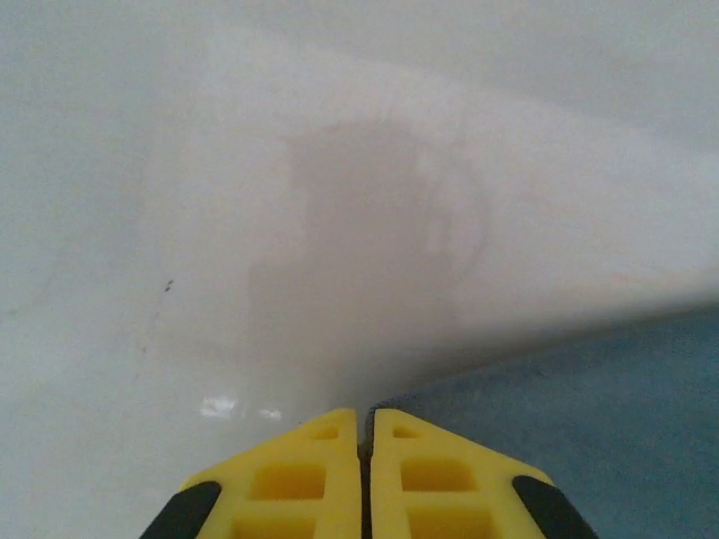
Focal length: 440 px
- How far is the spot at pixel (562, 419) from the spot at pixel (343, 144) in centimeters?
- 8.8 cm
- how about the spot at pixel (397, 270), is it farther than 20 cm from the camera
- no
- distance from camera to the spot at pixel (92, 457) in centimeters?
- 11.3 cm
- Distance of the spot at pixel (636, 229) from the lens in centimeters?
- 10.2 cm
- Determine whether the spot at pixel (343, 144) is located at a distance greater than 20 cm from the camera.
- no
